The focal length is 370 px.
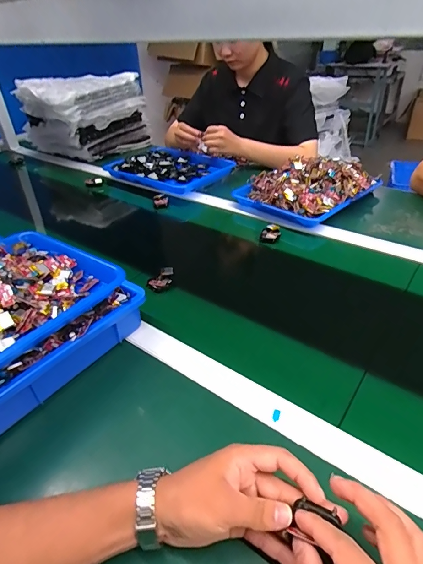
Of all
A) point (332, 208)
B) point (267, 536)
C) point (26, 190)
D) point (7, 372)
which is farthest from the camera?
point (26, 190)

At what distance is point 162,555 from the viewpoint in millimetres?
313

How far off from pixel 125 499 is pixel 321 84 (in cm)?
163.1

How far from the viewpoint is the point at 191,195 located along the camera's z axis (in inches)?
35.82

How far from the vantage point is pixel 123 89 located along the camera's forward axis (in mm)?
1152

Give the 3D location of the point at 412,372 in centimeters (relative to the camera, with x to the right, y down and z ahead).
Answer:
(56.1, 25.2, 102.6)

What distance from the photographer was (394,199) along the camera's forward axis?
2.845 feet

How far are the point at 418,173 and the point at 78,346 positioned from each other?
2.772ft

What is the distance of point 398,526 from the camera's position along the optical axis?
0.817 feet

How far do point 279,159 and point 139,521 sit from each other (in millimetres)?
946

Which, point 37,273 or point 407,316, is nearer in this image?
point 37,273

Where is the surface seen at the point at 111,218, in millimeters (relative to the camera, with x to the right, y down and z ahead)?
(-349, -223, 1270)

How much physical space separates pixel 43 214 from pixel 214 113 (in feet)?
2.470

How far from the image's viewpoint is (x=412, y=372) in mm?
1024

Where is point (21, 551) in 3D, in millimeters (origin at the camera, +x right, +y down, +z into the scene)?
(-142, 201, 276)

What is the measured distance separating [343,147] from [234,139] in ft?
3.267

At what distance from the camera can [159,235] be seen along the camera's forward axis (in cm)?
195.9

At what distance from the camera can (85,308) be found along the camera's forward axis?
1.469 feet

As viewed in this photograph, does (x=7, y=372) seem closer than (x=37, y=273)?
Yes

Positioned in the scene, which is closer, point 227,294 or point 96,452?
point 96,452

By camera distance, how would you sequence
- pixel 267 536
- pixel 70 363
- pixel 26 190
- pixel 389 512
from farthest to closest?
pixel 26 190 → pixel 70 363 → pixel 267 536 → pixel 389 512

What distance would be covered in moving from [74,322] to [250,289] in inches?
39.42

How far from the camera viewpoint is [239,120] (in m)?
1.144
